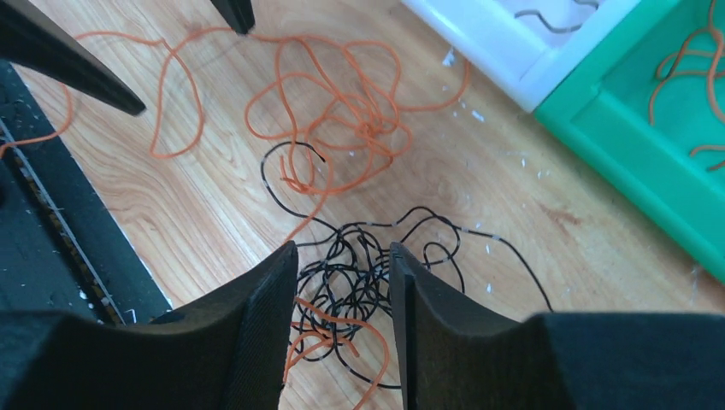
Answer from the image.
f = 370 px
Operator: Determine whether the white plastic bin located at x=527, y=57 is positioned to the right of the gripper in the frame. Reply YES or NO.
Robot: YES.
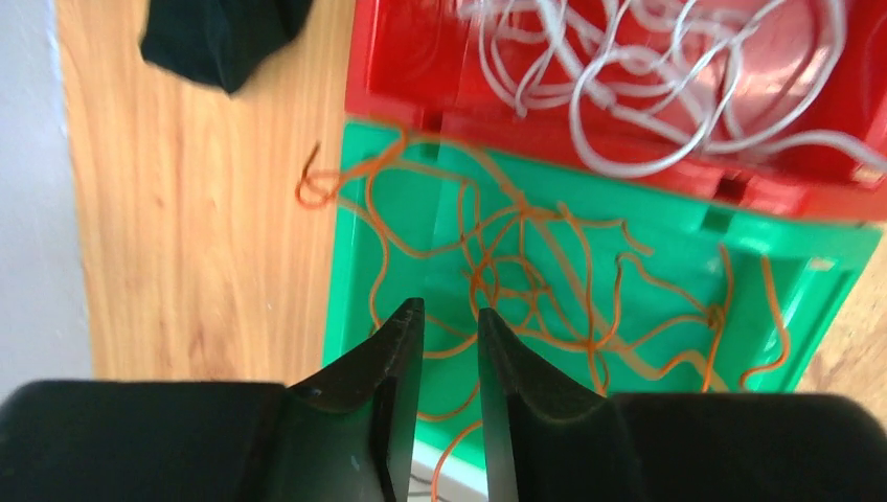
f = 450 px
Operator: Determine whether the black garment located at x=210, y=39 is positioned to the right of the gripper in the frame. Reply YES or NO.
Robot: NO.
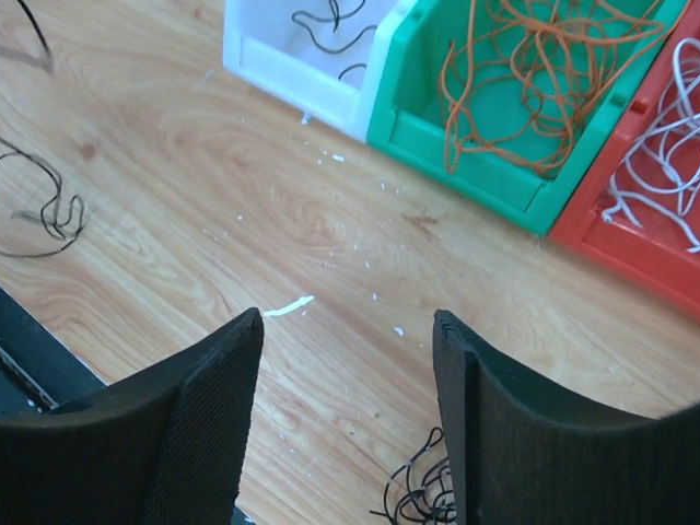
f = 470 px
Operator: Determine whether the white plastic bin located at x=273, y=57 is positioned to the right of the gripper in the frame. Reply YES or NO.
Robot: NO.
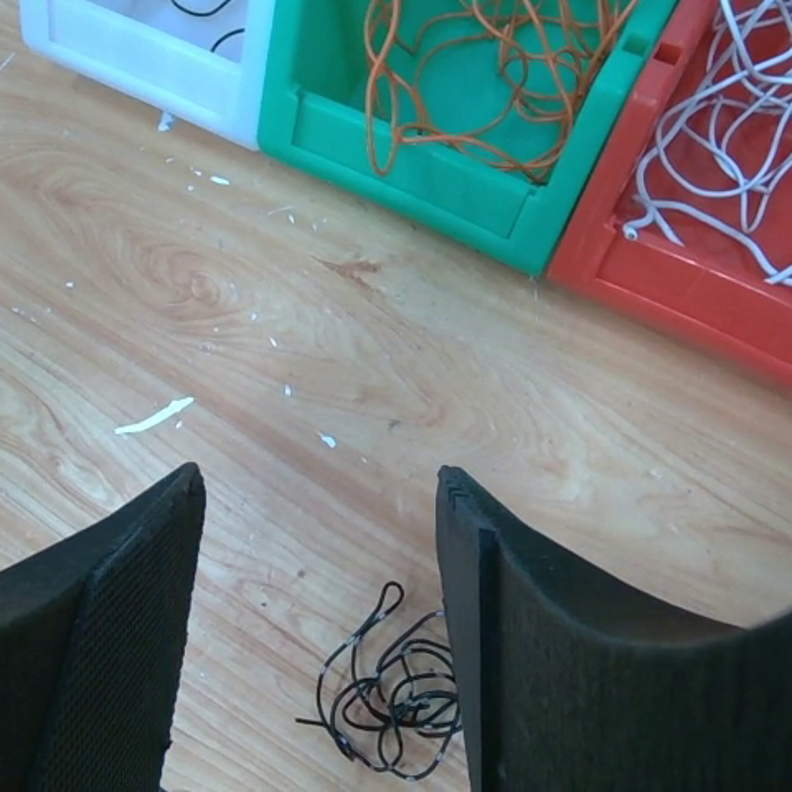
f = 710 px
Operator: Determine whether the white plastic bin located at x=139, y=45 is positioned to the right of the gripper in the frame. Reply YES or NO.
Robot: NO.
